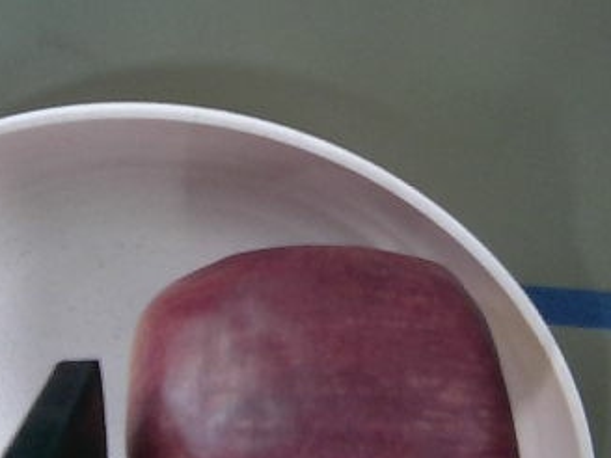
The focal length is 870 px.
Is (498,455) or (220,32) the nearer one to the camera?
(498,455)

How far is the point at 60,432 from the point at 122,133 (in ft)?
0.241

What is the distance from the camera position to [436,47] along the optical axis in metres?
0.193

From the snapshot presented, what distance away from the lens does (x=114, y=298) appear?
208 mm

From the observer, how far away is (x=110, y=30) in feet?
0.633

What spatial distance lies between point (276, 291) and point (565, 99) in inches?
3.48

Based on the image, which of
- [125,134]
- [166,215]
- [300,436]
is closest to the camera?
[300,436]

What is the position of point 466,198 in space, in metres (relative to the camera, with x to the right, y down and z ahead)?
(0.038, -0.007, 0.204)

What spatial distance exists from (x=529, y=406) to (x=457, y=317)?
0.055 m

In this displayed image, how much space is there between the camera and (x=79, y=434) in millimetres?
131

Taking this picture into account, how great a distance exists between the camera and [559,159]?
0.201 metres

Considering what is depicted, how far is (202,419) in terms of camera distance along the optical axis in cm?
14.0

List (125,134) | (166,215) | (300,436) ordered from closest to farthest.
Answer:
(300,436) < (125,134) < (166,215)

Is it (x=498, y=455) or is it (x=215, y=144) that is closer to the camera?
(x=498, y=455)

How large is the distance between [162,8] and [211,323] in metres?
0.079

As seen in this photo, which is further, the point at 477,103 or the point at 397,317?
the point at 477,103

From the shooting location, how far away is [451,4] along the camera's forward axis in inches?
7.50

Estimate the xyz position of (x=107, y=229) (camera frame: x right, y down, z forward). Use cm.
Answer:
(-4.6, 0.0, 20.1)

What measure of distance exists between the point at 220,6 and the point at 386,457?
0.105m

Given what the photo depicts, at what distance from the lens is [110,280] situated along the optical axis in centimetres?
20.7

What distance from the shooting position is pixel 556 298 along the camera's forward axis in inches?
8.33

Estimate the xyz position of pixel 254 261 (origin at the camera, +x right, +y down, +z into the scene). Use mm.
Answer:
(-9, 6, 160)

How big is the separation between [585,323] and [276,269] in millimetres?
94
